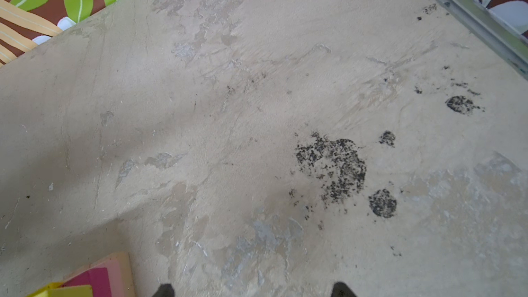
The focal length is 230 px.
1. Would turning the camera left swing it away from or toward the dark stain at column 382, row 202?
away from
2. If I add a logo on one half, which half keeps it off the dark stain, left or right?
left
